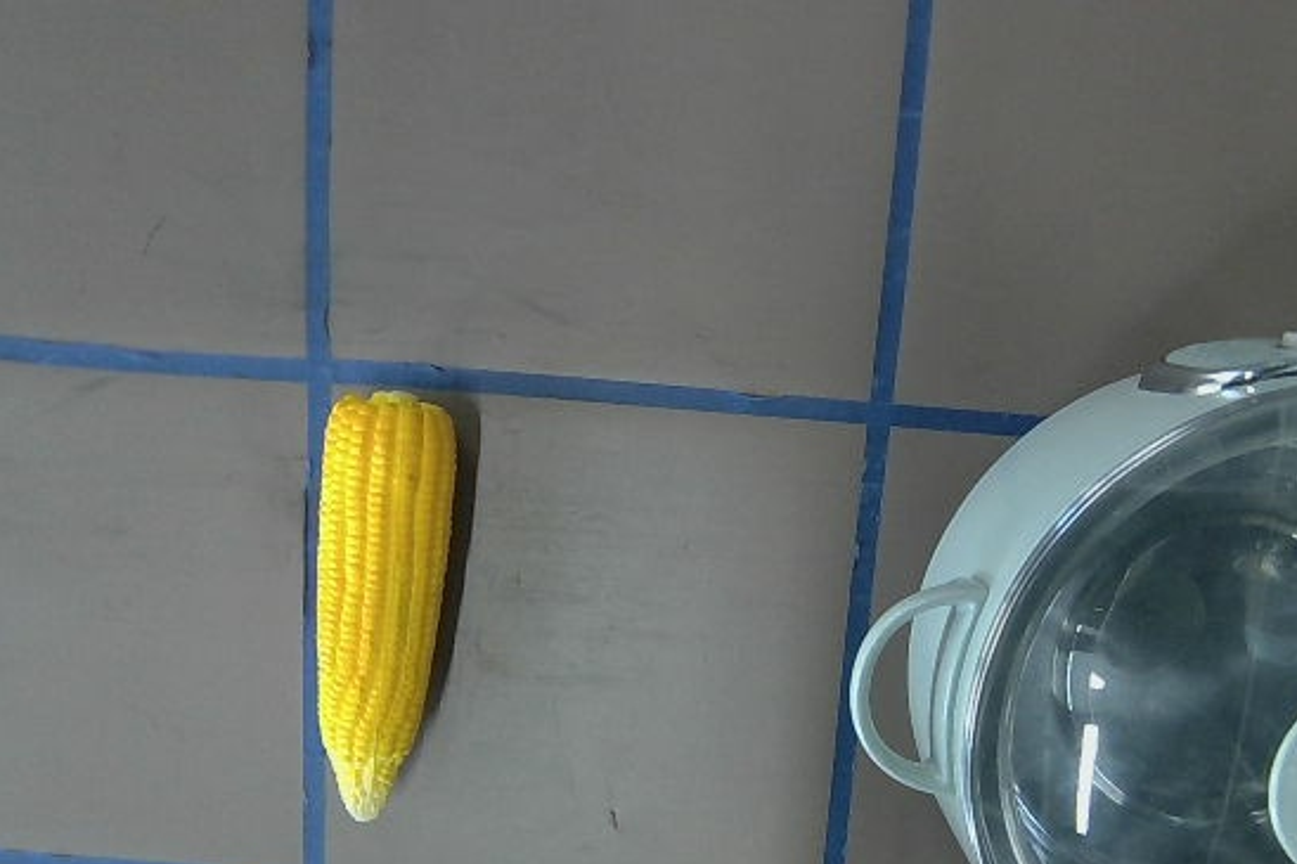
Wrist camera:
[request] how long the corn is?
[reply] 18.6 cm
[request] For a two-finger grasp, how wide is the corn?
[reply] 4.7 cm
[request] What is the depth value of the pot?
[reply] 44.0 cm
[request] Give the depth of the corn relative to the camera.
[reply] 43.0 cm
